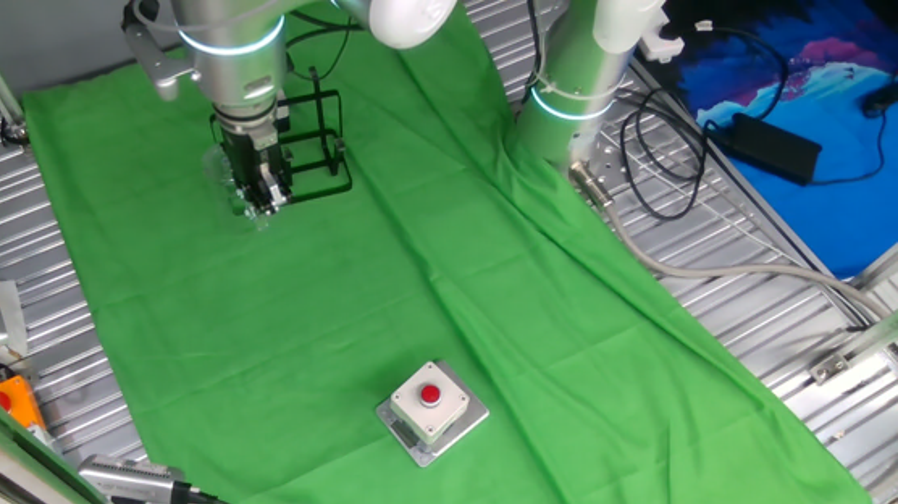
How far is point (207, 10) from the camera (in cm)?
64.0
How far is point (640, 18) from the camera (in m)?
0.92
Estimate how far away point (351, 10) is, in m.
0.66
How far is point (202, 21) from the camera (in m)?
0.65
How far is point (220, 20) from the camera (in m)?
0.65
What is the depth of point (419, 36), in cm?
65.8
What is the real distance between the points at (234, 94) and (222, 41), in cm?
6.7
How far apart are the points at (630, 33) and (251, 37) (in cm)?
52.0
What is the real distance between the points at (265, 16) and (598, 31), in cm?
46.4
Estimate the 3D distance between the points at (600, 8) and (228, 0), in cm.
48.0
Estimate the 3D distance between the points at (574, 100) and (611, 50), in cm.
9.7
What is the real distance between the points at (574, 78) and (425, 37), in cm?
41.4
